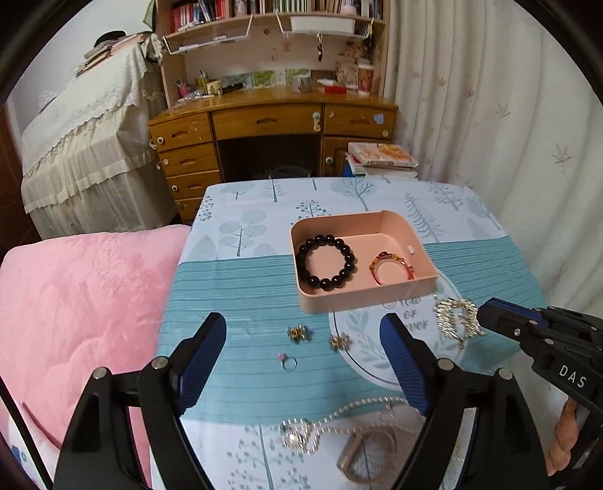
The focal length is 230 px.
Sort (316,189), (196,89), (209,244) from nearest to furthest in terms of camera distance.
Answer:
(209,244), (316,189), (196,89)

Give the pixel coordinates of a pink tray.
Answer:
[391,299]

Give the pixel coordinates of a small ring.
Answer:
[288, 362]

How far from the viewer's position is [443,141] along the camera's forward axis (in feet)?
2.073

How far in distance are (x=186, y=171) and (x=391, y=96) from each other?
1.118 metres

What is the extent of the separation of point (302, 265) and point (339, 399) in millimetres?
180

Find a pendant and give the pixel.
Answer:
(302, 433)

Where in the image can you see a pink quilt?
(82,312)

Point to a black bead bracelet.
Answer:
(325, 261)

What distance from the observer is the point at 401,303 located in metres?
0.287

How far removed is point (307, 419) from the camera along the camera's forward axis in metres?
0.199

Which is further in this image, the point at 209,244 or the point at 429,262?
the point at 209,244

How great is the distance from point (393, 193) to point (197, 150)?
948mm

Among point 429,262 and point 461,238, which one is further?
point 461,238

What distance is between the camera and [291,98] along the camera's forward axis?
32.78 inches

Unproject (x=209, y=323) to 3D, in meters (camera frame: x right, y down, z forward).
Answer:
(-0.042, 0.032, 0.099)

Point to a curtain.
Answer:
(490,113)

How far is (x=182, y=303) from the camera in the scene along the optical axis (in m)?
0.290

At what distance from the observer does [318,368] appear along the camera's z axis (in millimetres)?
237

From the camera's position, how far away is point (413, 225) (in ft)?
1.270

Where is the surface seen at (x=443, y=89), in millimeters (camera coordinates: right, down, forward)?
(512, -595, 549)

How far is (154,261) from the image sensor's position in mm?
499

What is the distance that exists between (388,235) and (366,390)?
9.67 inches
